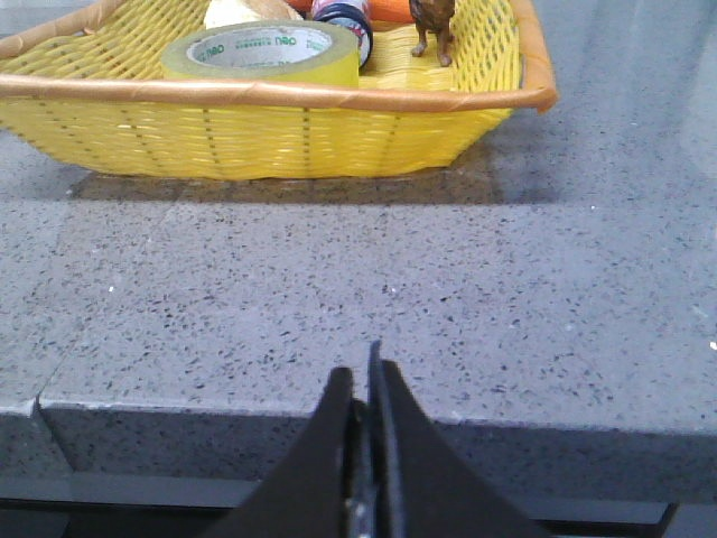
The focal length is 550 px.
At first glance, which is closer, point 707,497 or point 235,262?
point 707,497

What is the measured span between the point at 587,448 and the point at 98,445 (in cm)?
16.1

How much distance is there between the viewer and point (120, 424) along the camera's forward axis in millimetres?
183

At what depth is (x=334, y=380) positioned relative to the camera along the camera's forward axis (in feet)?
0.342

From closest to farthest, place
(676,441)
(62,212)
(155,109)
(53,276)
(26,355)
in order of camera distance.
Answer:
(676,441)
(26,355)
(53,276)
(155,109)
(62,212)

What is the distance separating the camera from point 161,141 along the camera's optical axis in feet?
0.915

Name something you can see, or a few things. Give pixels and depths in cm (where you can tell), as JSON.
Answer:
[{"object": "small jar", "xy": [342, 17]}, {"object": "yellow basket", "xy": [279, 129], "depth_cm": 26.6}]

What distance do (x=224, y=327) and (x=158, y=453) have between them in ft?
0.156

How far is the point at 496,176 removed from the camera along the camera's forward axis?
0.974 ft

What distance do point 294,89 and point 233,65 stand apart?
0.128m

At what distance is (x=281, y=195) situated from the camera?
0.289 m

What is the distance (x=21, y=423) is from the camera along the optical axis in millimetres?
182

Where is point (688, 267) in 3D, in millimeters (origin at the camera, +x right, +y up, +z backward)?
(137, -5, -228)

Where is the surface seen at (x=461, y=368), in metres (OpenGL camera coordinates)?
(0.036, -0.038, -0.188)

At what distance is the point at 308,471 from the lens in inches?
2.99

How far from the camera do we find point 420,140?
27.3 centimetres

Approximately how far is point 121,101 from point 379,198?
0.425ft
